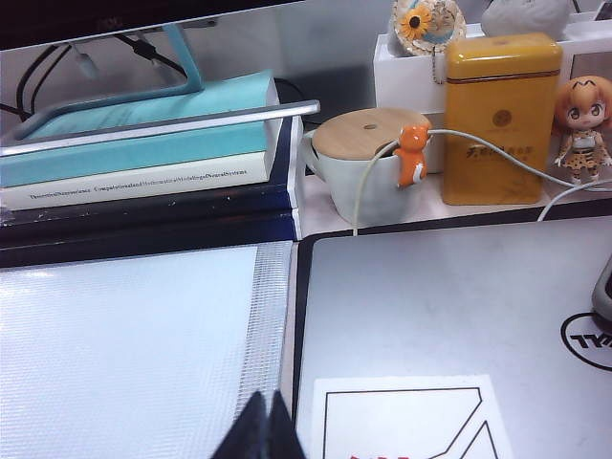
When point (x=28, y=360) and point (x=506, y=18) are compared by distance to the camera, the closer is point (x=28, y=360).
In this image, the depth of point (x=326, y=320) is roughly 10.6 in.
A string stretched from point (x=499, y=230) to point (x=506, y=18) would measure 8.1 in.
From where the picture was taken, point (x=111, y=132) is about 15.8 in away.
The distance of point (x=326, y=320) from point (x=244, y=401) is about 2.7 in.
Between point (x=111, y=132) and point (x=28, y=360), the distance is 8.1 in.
Looking at point (x=244, y=401) and point (x=499, y=230), what sits nearer the lens is point (x=244, y=401).
